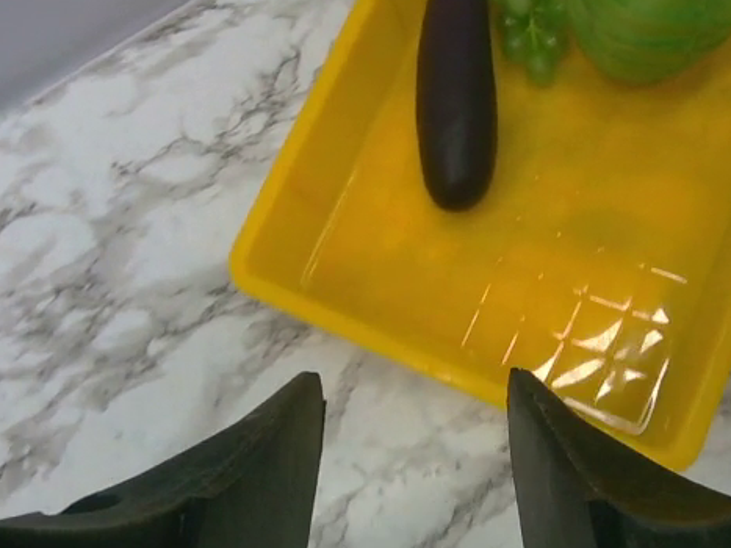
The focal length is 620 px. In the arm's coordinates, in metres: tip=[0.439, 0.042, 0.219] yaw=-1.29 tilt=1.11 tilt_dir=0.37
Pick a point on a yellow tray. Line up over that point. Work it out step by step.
Yellow tray: at (404, 302)
Spot straight below the gripper: (496, 423)
Offset right in the image ≈ -0.051 m
Offset up in the image ≈ 0.070 m
Image right, in the arm's axes = (cos(yaw), sin(yaw)) = (cos(-1.29), sin(-1.29)) = (0.277, -0.961)
Image up, in the arm's axes = (-sin(yaw), cos(yaw)) = (0.961, 0.277)
Move = offset right × image right + offset up × image up = -0.051 × (0.277, -0.961) + 0.070 × (0.961, 0.277) = (0.053, 0.068) m
Goal = tip + move = (0.439, 0.042) + (0.053, 0.068) = (0.492, 0.110) m
Length of the move = √(0.053² + 0.068²) = 0.086 m
Lined up to begin with (within 0.02 m)? 0.086 ≥ 0.02, so no
